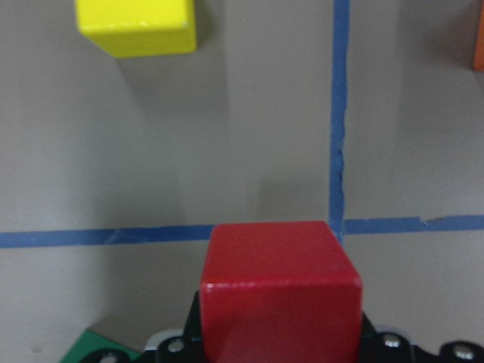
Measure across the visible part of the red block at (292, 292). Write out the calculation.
True size ≈ 4.9 cm
Edge pixels: (200, 292), (361, 292)
Apparent size = 361 − 200 = 161 px
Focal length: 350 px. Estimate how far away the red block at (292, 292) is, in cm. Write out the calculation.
Distance = focal length × true size / apparent size = 350 × 4.9 / 161 = 10.7 cm
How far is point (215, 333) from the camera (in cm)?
10.8
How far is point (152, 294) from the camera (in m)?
0.222
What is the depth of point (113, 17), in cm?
15.7
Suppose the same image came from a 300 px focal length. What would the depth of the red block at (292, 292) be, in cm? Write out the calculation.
Distance = focal length × true size / apparent size = 300 × 4.9 / 161 = 9.1 cm
